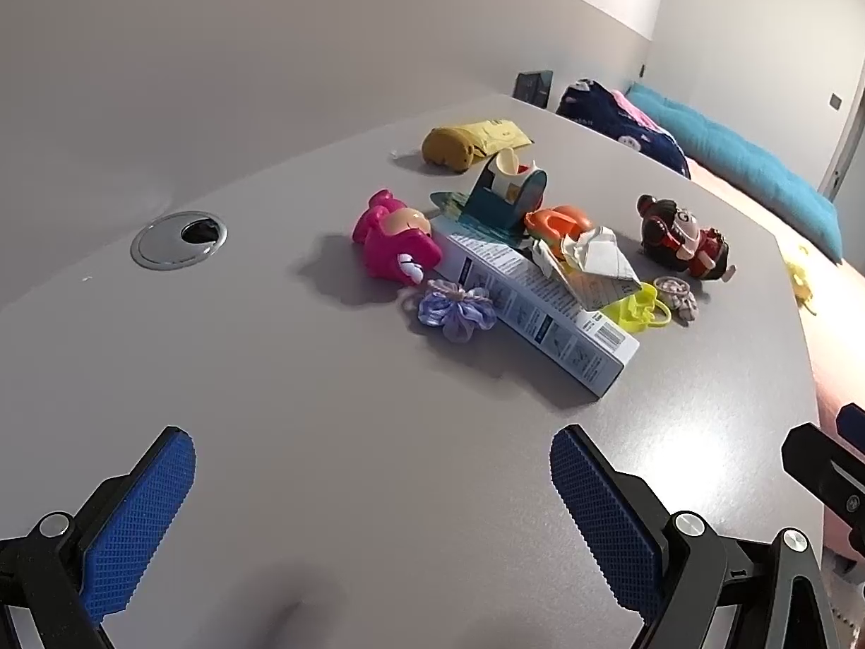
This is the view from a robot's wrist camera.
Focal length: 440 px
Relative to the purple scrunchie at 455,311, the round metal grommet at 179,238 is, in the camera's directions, 17.1 cm to the left, 5.0 cm up and 4.2 cm forward.
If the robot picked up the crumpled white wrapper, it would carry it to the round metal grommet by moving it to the left in the frame.
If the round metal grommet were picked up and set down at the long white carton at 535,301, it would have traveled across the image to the right.
